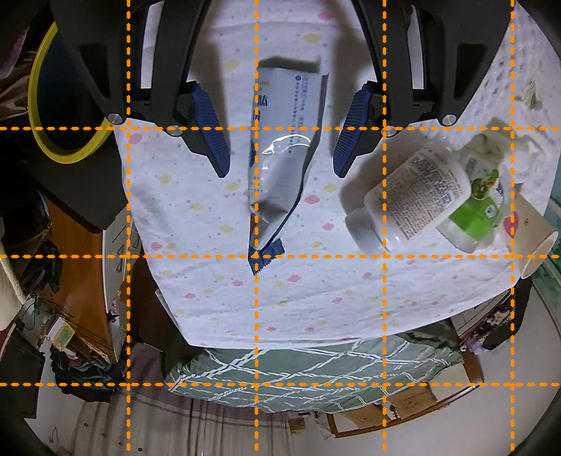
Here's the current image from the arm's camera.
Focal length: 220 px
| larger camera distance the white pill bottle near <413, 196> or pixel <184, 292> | Pixel <184, 292> |
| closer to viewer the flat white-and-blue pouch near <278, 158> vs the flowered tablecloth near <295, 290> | The flat white-and-blue pouch |
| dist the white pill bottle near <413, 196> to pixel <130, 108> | 14.8 centimetres |
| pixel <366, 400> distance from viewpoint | 145.6 centimetres |
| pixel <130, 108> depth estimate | 6.0 centimetres |
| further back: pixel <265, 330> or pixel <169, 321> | Pixel <169, 321> |
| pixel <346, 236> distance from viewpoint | 16.7 centimetres |
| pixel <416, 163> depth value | 11.0 centimetres |
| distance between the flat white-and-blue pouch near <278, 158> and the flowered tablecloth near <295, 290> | 12.7 centimetres |
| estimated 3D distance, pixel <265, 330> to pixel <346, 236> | 13.4 centimetres |
